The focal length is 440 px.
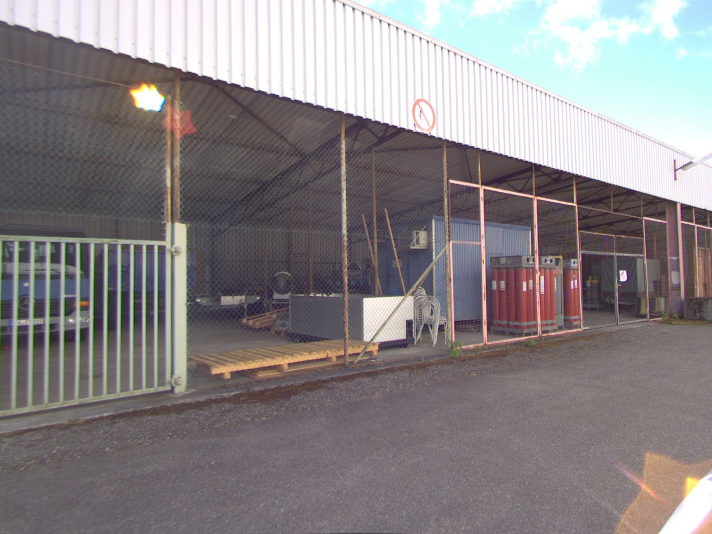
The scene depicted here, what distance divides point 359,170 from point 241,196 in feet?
16.4

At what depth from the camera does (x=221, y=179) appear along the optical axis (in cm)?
1504

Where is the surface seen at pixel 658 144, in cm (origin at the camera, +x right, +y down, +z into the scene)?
(951, -370, 1378)

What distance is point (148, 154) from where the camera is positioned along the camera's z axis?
12.5 meters

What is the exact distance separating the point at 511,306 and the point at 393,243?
3.15 metres

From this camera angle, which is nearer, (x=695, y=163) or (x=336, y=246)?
(x=695, y=163)

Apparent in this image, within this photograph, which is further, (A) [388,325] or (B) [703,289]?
(B) [703,289]

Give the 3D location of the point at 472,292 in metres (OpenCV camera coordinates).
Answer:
(3.07, 0.64, 11.59)

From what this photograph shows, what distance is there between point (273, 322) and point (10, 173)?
360 inches

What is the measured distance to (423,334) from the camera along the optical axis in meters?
10.3

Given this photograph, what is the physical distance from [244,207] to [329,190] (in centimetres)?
437

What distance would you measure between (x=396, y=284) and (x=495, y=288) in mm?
2574

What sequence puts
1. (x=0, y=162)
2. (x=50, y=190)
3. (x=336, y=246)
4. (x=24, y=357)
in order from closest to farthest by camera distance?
(x=24, y=357) < (x=0, y=162) < (x=50, y=190) < (x=336, y=246)

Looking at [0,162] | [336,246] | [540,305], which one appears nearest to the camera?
[540,305]

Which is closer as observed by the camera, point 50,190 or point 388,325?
point 388,325

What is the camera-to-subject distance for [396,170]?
15.1 meters

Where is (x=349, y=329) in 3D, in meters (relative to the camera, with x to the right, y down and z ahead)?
(-0.12, 1.12, 8.33)

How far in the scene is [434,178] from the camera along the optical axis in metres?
16.1

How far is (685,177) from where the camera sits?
15100 millimetres

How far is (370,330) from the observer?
314 inches

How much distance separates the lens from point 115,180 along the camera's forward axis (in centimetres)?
1422

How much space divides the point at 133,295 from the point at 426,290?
288 inches

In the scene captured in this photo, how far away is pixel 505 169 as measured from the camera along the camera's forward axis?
16206mm
